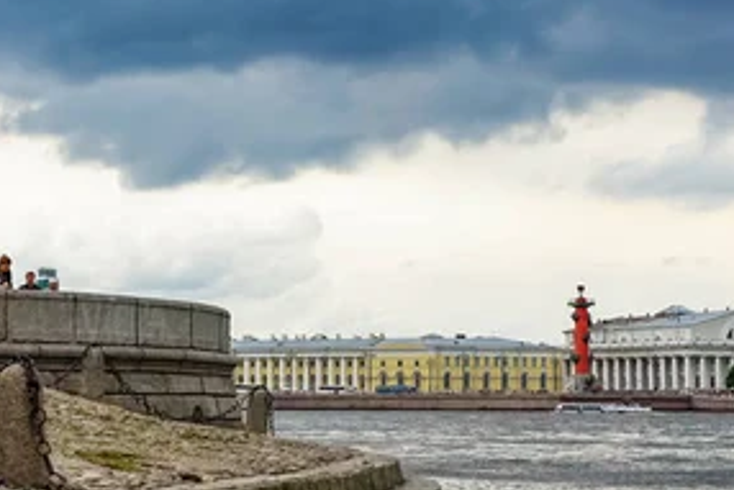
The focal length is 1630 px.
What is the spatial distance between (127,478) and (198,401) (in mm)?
9812

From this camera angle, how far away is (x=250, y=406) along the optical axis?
2343 cm

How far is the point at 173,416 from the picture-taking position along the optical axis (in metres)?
22.4

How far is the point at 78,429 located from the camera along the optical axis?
16.6 metres

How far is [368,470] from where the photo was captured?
651 inches

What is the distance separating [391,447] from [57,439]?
30180 mm

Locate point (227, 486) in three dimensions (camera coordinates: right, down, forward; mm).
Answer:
(-1135, 1959, 13225)

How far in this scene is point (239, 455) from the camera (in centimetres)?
1784

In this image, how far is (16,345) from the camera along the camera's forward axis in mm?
20741

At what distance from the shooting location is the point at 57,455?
14.3 metres

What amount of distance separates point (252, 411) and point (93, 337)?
3.02 metres

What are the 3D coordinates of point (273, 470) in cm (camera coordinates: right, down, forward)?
(-93, 224, 1616)

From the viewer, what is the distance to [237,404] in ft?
81.3

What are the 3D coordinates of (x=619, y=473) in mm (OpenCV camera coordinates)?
(4922, 4446, 31551)

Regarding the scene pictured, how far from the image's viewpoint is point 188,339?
23.2 m
